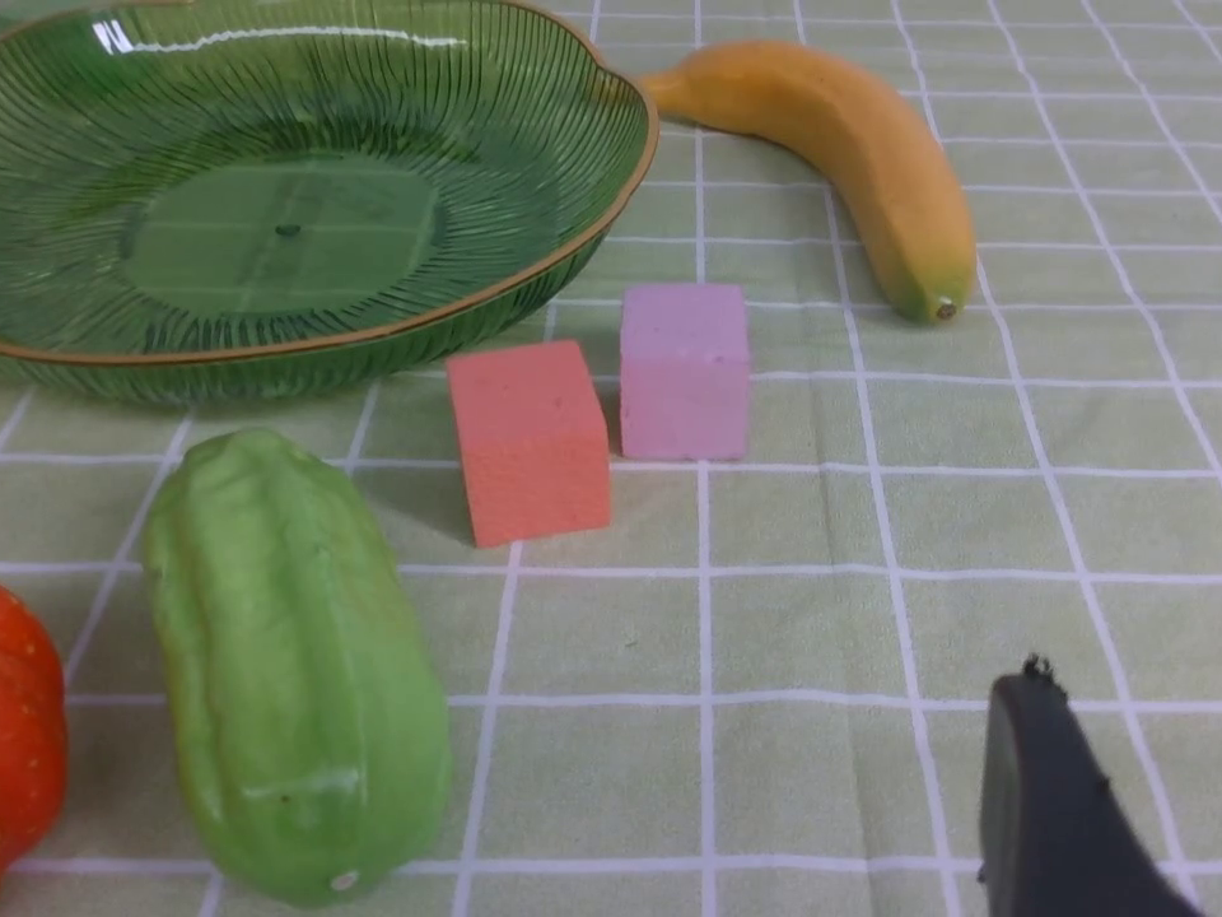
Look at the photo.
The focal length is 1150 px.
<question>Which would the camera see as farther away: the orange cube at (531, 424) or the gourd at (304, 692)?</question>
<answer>My answer is the orange cube.</answer>
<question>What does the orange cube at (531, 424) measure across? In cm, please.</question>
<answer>Maybe 3.5 cm.</answer>
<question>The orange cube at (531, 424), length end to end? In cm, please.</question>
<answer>About 4.9 cm.</answer>
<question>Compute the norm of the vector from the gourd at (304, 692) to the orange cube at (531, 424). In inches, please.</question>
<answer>I get 3.6 in.</answer>
